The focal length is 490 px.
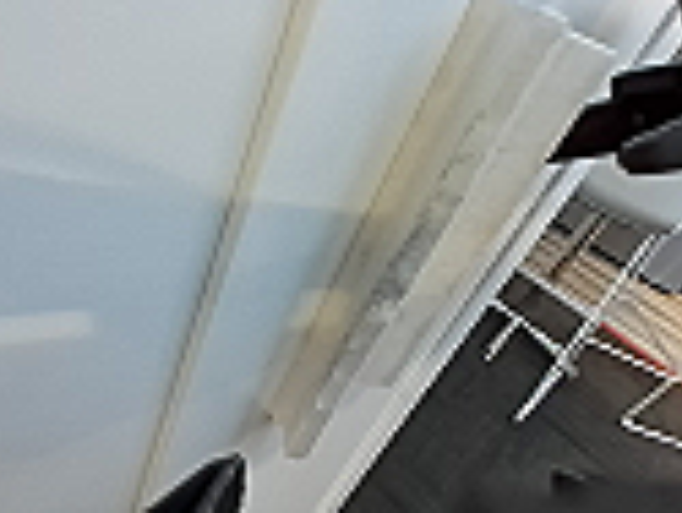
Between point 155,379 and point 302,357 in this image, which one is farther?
point 302,357

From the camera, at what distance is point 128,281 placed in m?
0.13

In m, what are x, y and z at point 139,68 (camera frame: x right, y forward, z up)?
(-0.039, 0.093, 0.037)

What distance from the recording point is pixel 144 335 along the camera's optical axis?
0.478 feet

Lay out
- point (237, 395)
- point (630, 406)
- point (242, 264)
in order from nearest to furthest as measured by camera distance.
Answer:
point (242, 264), point (237, 395), point (630, 406)

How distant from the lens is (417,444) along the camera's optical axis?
1450mm

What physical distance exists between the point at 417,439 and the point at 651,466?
92.1cm

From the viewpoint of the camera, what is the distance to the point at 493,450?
155.2 centimetres

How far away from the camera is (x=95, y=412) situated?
0.15 meters

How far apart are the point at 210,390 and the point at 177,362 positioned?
38mm

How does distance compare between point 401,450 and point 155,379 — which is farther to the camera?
point 401,450

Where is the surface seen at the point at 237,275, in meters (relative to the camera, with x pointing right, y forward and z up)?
(-0.035, 0.162, -0.006)

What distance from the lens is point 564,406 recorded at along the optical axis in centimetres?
186.7

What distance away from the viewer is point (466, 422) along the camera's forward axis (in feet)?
5.28

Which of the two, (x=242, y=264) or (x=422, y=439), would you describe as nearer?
(x=242, y=264)

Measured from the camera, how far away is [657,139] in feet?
0.59

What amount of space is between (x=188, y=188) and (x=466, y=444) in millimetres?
1585

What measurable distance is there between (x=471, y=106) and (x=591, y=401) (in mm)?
2116

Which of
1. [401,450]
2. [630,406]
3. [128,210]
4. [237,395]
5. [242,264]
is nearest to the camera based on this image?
[128,210]

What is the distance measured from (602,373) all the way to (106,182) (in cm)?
242.6

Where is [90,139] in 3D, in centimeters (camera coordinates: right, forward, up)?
(-5.0, 9.4, 2.3)

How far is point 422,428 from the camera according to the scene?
1.51 meters

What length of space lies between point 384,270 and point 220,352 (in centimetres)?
7.1
